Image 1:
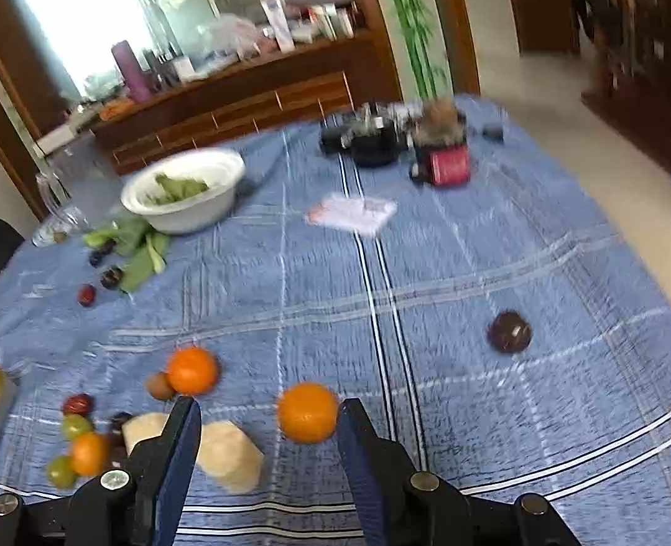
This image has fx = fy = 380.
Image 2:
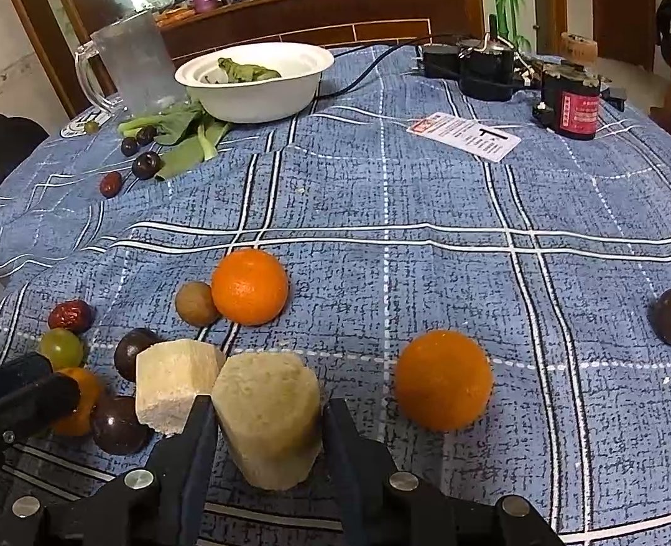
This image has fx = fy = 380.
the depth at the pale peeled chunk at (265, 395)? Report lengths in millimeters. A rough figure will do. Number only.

108

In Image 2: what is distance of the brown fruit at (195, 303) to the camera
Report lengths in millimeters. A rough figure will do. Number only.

168

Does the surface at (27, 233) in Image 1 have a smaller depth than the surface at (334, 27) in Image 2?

Nope.

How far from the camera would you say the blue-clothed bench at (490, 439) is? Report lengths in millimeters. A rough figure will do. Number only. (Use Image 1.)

187

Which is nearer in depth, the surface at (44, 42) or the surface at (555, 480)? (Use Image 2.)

surface at (555, 480)

